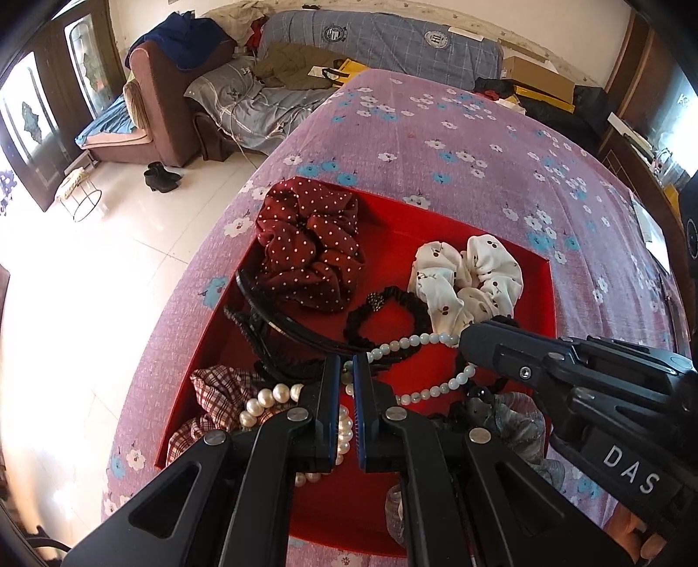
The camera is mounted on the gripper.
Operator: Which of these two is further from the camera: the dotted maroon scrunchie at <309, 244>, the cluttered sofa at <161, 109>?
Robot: The cluttered sofa
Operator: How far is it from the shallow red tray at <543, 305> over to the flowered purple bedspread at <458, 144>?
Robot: 26.0 centimeters
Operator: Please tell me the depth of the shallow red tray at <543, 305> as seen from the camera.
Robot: 18.2 centimeters
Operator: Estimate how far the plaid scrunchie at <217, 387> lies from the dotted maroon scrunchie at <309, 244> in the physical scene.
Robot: 10.4 centimeters
